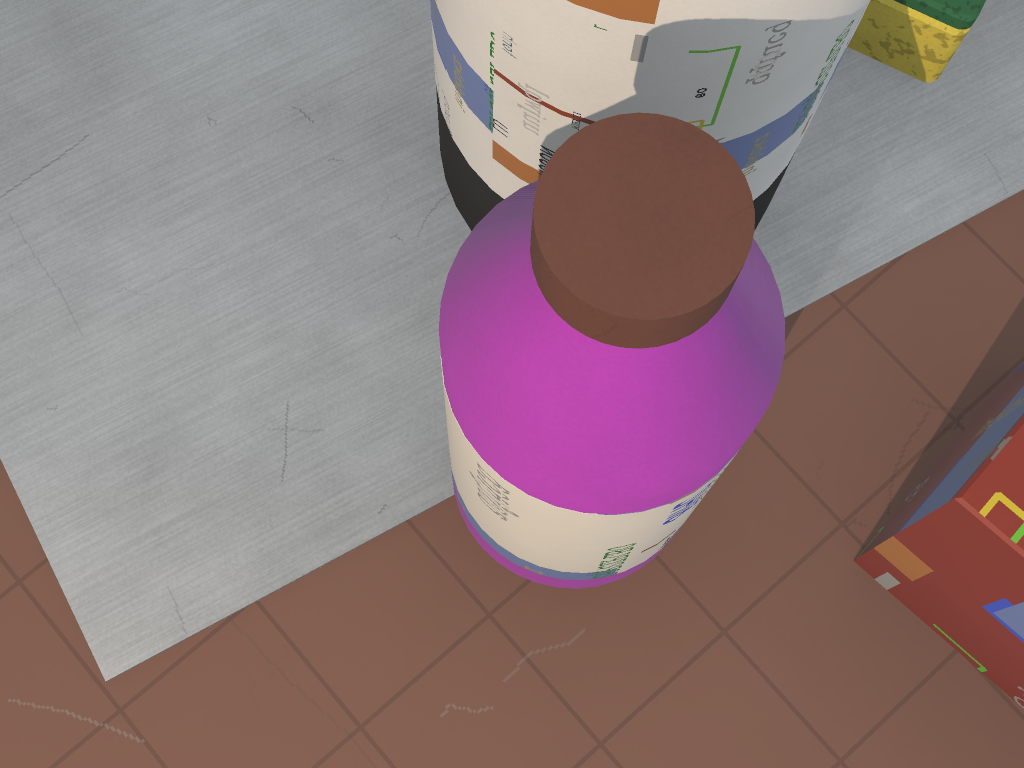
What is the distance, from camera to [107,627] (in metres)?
0.339

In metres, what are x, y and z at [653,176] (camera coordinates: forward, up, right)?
(0.198, 0.028, 0.019)

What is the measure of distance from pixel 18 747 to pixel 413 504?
10.6 cm

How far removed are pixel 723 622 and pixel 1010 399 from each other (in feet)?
0.273

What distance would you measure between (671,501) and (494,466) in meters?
0.031

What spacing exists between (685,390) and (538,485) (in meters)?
0.034

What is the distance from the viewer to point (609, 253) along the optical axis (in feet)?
0.639

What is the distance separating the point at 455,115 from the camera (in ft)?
1.036

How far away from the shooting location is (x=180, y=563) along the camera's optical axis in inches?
13.53

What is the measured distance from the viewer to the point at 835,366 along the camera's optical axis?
36.1 cm

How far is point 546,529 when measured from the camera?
0.900 ft

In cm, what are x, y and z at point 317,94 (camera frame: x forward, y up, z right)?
(37.7, 7.5, -5.0)

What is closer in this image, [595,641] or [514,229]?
[514,229]

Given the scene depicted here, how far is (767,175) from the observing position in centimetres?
31.7

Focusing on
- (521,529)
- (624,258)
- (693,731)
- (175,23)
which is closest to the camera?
(624,258)

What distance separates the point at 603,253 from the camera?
0.195 meters

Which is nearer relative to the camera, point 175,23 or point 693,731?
point 693,731

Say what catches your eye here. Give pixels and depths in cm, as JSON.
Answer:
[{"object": "bottle", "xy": [606, 350], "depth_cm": 21.1}]
